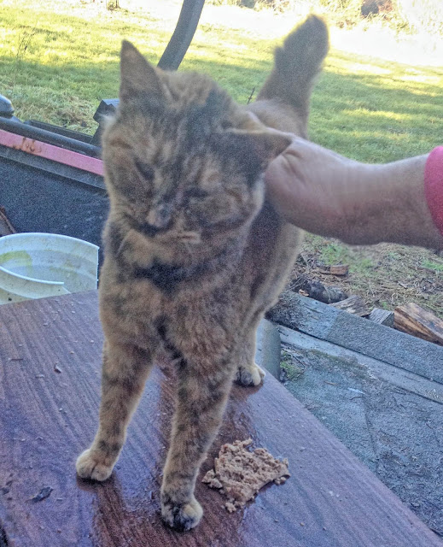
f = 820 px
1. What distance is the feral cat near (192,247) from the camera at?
Approx. 681 millimeters.
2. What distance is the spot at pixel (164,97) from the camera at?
Approx. 672 millimeters.
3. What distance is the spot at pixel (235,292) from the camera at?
Approx. 733 millimeters.
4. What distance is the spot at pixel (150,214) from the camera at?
Approx. 646 millimeters.
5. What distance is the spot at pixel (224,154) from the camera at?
Approx. 666 millimeters.
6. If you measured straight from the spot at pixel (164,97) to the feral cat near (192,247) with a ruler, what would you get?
Approx. 124 millimeters.
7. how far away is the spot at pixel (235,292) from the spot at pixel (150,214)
Approx. 127 millimeters.
